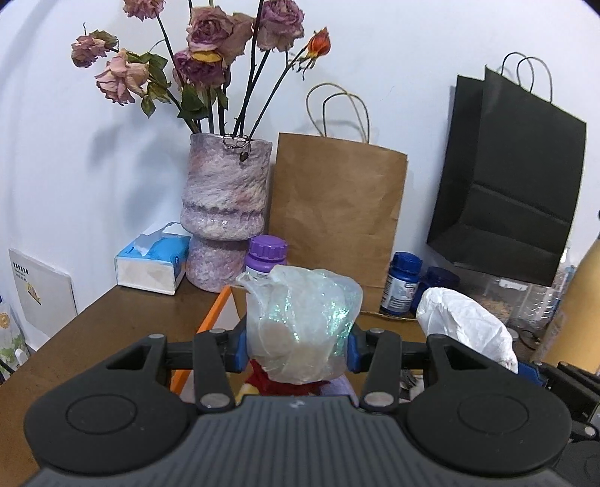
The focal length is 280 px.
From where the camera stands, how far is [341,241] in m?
0.414

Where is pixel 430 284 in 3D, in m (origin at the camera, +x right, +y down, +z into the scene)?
(0.234, 0.060, 0.454)

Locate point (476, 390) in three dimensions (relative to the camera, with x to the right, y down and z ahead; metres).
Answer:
(0.046, 0.036, 0.054)

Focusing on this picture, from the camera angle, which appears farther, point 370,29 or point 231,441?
point 370,29

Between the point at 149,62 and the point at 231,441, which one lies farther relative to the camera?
the point at 149,62

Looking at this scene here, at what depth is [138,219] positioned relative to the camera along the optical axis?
0.521m

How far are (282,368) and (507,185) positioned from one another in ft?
1.375

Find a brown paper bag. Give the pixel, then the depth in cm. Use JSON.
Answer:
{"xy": [338, 221], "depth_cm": 40.8}

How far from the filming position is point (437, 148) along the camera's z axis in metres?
0.427

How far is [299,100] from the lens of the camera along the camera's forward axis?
42.3 cm

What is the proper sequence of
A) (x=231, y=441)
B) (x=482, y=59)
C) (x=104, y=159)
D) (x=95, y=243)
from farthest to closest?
(x=95, y=243) → (x=104, y=159) → (x=482, y=59) → (x=231, y=441)

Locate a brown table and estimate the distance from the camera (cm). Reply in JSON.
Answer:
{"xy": [113, 322], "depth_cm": 29.7}

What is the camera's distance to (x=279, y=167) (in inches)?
16.47

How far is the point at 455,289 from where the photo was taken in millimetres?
467

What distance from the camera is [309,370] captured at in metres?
0.115

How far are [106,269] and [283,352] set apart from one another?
65.3 cm

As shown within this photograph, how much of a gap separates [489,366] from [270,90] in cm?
48.0

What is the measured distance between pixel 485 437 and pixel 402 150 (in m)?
0.472

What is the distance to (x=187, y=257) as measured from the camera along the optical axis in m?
0.444

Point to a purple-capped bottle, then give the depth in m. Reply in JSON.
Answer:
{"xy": [264, 259], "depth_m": 0.383}

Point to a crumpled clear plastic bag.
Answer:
(300, 326)
